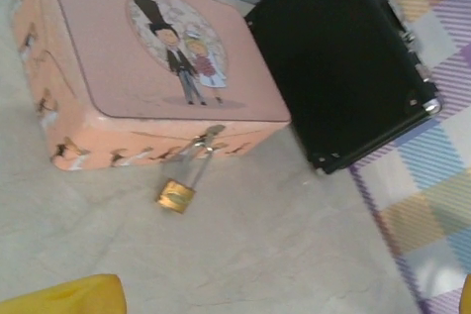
**Question:** Judging by the camera view, is the small brass padlock within 22 inches of the gripper's fingertips, straight-line?
**Answer:** Yep

**Question:** i want the pink tin seen at (128, 58) where the small brass padlock seen at (177, 195) is. how far left/right, up/down and forward/back in camera terms? In inches, please.
**Answer:** right by 1.1, down by 4.7 and forward by 2.0

